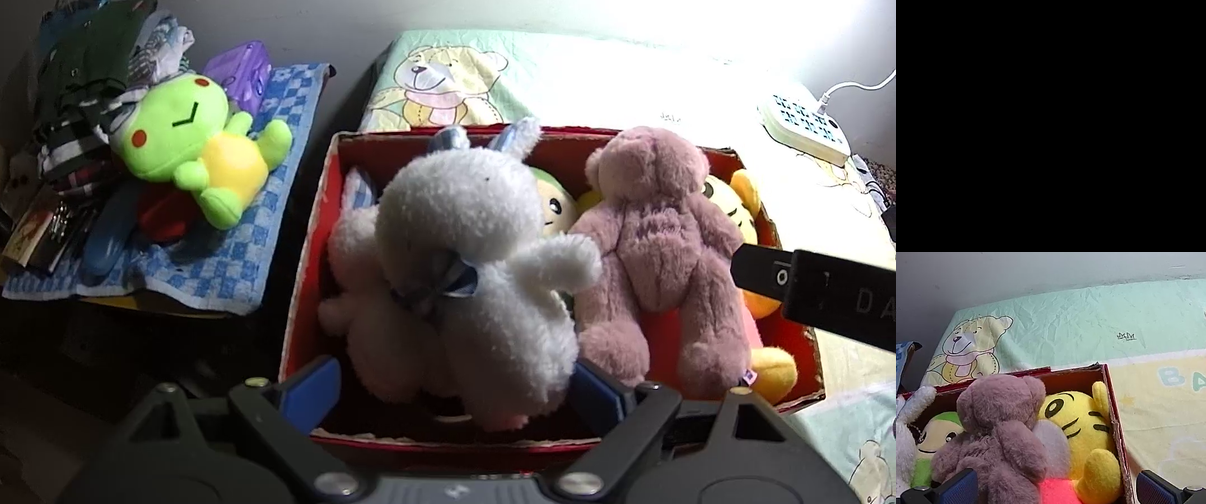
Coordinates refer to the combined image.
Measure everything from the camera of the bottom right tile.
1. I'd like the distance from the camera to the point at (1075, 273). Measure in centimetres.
62.5
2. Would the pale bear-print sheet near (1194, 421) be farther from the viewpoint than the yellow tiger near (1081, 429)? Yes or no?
yes
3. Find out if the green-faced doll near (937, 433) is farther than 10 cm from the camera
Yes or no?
yes
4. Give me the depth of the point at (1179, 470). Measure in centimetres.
30.7
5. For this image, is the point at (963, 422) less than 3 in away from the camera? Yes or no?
no
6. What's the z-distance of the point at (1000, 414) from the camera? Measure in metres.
0.208
